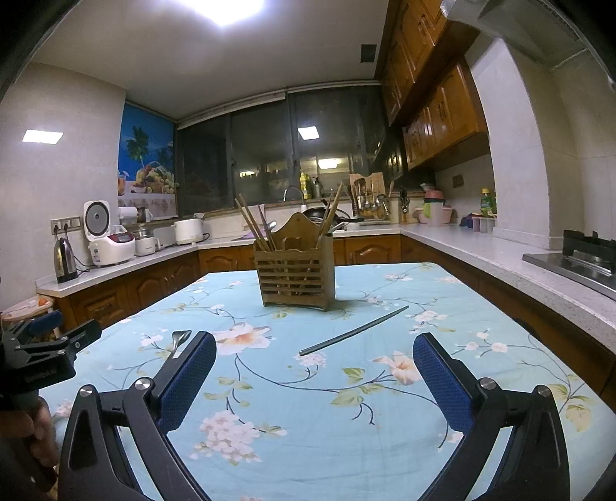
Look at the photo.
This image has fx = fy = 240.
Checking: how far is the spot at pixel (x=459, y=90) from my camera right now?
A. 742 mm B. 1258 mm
A
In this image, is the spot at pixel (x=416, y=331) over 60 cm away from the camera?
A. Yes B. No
B
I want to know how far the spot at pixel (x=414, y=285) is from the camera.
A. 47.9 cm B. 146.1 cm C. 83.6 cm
A
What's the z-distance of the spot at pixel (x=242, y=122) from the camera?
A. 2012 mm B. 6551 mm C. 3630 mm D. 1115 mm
A
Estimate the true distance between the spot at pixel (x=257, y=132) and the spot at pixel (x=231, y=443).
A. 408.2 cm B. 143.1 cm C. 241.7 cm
C
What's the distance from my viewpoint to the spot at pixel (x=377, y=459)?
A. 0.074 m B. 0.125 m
B
